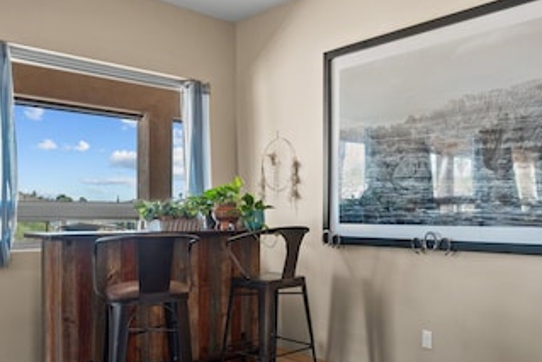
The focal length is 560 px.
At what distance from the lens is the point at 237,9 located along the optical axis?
199 inches

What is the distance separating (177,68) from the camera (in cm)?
506

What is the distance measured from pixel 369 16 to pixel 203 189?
2.11 m

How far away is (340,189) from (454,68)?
1248 mm

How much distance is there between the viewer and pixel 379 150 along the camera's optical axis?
12.6 ft

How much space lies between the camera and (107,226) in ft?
16.3

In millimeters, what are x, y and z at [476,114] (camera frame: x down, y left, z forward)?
(-400, -1235, 3226)

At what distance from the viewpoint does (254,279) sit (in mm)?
3533

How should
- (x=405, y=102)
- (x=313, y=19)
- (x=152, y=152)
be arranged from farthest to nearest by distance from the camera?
(x=152, y=152) > (x=313, y=19) > (x=405, y=102)

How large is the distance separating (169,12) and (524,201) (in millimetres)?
3430

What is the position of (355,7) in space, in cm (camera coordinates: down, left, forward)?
(-127, -64, 414)

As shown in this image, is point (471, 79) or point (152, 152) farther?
point (152, 152)

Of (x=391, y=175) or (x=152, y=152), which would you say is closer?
(x=391, y=175)

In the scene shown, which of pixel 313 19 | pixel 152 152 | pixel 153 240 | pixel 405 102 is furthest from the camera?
pixel 152 152

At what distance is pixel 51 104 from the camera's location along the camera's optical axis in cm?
483

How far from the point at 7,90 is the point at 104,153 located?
1119 mm

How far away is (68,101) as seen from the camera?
193 inches

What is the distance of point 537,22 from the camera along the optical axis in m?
2.94

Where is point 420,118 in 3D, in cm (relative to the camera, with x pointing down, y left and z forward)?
(-41, -98, 357)

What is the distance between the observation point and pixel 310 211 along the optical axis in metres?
4.46

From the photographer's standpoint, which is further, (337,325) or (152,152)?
(152,152)

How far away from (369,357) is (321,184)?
1.35 meters

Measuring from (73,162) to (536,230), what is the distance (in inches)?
149
